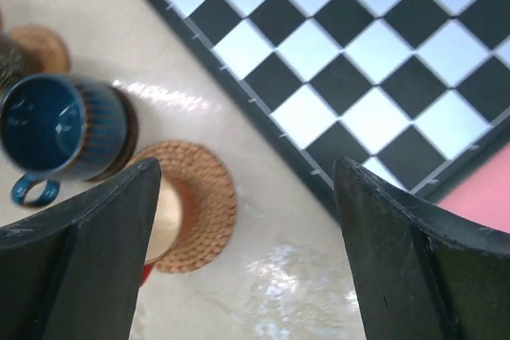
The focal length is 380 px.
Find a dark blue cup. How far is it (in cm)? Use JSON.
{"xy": [61, 129], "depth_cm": 32.5}
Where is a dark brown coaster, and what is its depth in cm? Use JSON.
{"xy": [124, 157], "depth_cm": 31.6}
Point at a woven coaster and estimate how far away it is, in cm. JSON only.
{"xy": [190, 162], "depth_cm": 30.7}
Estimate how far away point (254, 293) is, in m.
0.292
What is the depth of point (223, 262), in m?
0.299
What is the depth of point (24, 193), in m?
0.271
